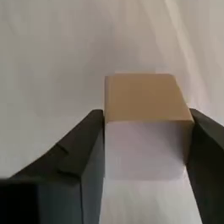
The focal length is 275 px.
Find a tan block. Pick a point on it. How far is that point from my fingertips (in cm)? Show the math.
Where the fingertips would meet: pixel (139, 125), depth ≈ 10.9 cm
Tan block: pixel (140, 100), depth ≈ 9.9 cm
Forward = object depth - fingertip depth = 9.9 - 10.9 = -1.0 cm
Right of the fingertips ≈ -0.1 cm
Down from the fingertips ≈ -1.1 cm
Distance = √(forward² + right² + down²) = √((-1.0)² + (-0.1)² + (-1.1)²) = 1.5 cm
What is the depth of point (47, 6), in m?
0.198
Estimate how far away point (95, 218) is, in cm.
8.3
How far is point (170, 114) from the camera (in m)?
0.091
